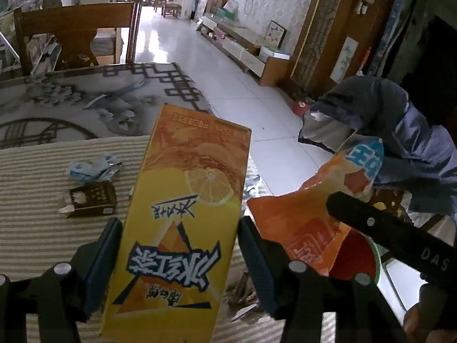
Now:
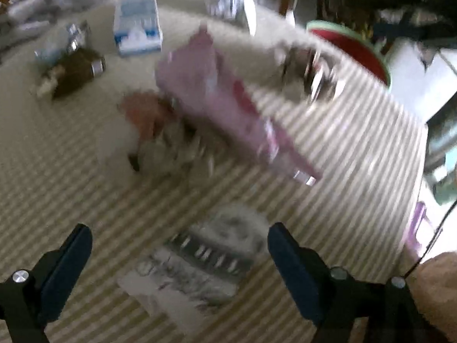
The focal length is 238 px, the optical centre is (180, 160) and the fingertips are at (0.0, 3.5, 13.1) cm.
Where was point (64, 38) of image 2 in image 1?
[100, 165]
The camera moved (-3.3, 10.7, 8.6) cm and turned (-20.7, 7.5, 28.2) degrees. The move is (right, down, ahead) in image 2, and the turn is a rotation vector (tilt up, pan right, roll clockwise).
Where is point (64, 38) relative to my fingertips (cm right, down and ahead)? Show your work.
In image 1: (100, 165)
Lens distortion: too large to triangulate
Depth: about 23.3 cm
Right of the camera: about -14.0 cm
Down from the camera: about -14.7 cm
From the fingertips = (right, down, depth) - fingertips = (-14.0, -14.7, 23.3) - (0.0, 3.5, 13.1) = (-14.0, -18.2, 10.2) cm
Between the fingers? no
